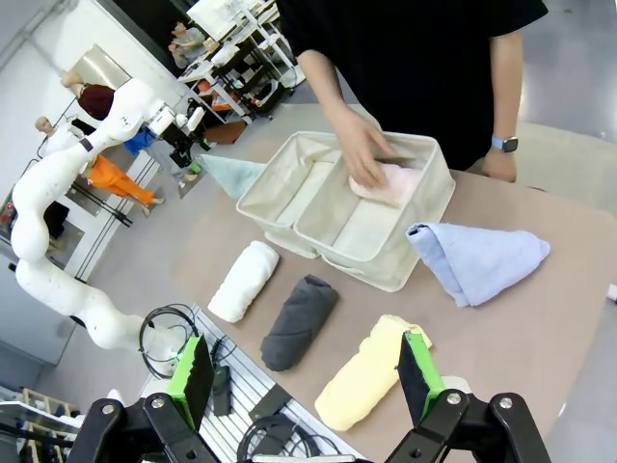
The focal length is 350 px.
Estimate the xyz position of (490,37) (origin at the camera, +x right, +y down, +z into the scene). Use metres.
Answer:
(0.345, -0.378, 0.506)

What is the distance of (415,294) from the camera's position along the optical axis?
2.209 feet

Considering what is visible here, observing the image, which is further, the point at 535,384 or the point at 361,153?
the point at 361,153

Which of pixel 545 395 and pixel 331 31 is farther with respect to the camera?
pixel 331 31

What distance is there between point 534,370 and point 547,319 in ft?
0.281

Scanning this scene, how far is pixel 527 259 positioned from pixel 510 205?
0.174 meters

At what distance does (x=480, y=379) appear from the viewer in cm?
50.4

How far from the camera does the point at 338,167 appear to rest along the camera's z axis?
2.504ft

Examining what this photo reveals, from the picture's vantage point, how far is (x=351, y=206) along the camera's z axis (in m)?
0.808

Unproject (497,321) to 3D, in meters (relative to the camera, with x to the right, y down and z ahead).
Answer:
(0.333, 0.135, 0.528)

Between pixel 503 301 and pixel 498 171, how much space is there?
0.290 metres

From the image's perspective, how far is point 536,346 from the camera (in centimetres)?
46.1

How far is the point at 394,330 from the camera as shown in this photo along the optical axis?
0.583 m

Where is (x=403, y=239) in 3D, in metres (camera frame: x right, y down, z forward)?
(0.180, -0.005, 0.612)

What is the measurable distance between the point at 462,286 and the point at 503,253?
0.083 meters

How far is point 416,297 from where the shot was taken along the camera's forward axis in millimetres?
669

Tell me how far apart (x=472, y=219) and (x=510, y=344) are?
26.6 centimetres

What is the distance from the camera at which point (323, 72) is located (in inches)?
28.31

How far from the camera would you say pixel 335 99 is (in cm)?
71.2

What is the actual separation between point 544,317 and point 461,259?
18.8cm
